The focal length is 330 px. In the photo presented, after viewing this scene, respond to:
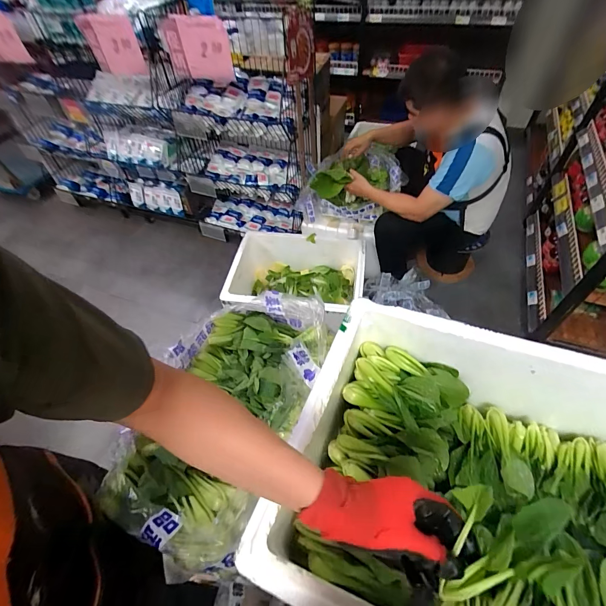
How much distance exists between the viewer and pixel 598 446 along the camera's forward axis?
1.878 ft

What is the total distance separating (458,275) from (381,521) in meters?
1.768

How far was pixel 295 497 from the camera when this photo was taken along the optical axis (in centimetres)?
31.8

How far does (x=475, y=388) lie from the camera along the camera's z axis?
2.093 ft

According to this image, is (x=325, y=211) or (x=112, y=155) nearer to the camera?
(x=325, y=211)

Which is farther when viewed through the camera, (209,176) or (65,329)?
(209,176)

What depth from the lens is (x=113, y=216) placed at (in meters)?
2.395

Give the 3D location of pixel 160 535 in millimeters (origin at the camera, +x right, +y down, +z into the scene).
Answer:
(-203, 332, 473)

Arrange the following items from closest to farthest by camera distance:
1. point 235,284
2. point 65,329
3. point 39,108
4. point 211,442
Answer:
point 65,329, point 211,442, point 235,284, point 39,108

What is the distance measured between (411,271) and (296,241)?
61.5 centimetres

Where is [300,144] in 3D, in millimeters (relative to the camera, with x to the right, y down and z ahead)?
(-14, -813, 1697)

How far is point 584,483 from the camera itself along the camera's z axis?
0.547 metres

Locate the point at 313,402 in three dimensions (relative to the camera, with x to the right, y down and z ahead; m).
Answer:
(0.015, 0.148, 0.494)

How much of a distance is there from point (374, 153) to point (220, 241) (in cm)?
105.7

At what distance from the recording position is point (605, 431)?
1.927 feet

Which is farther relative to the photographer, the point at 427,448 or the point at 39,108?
the point at 39,108

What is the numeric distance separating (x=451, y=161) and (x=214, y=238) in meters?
1.406

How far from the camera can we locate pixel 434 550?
0.295 meters

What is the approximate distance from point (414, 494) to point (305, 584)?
6.63 inches

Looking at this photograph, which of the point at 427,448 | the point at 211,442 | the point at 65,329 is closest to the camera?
the point at 65,329

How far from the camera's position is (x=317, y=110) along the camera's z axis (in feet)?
5.213

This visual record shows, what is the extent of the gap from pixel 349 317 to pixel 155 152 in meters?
1.799

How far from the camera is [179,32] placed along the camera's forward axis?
134.3cm
